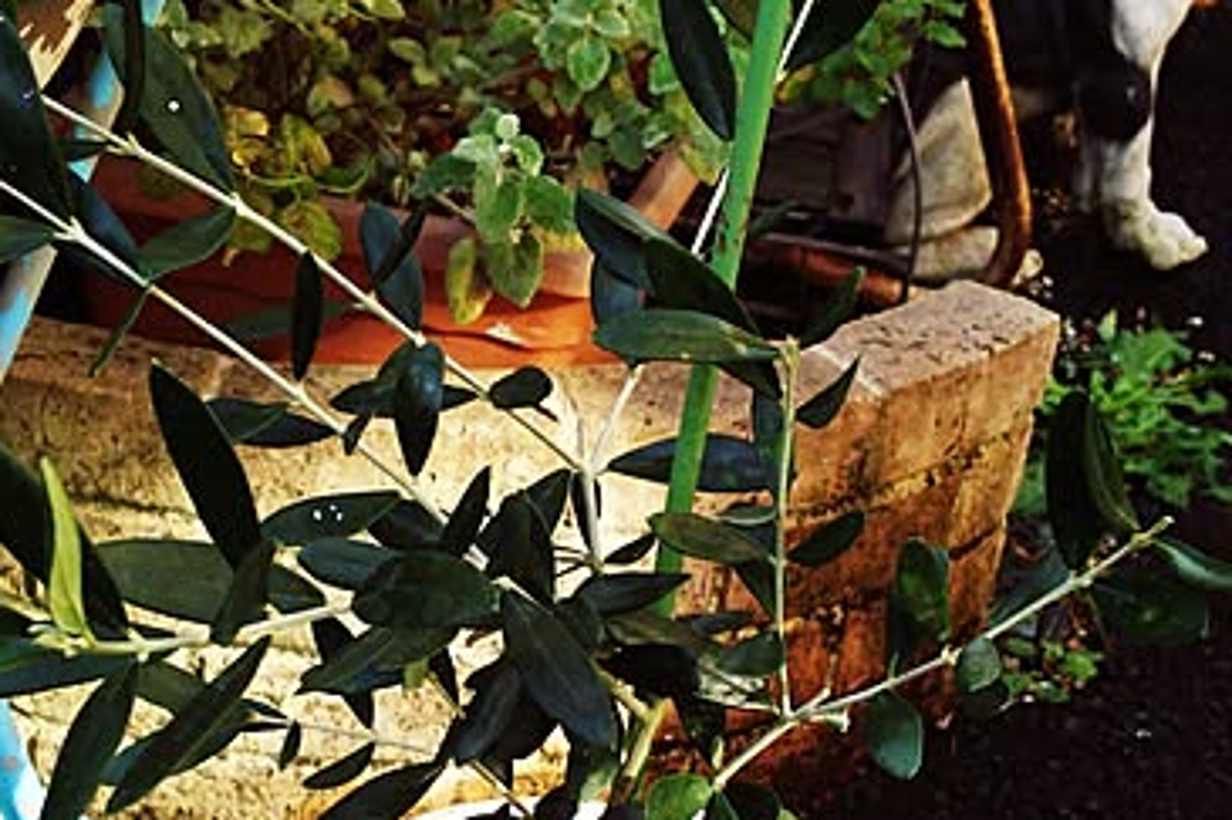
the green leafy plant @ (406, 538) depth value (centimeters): 96
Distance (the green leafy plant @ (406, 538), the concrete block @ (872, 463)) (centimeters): 59
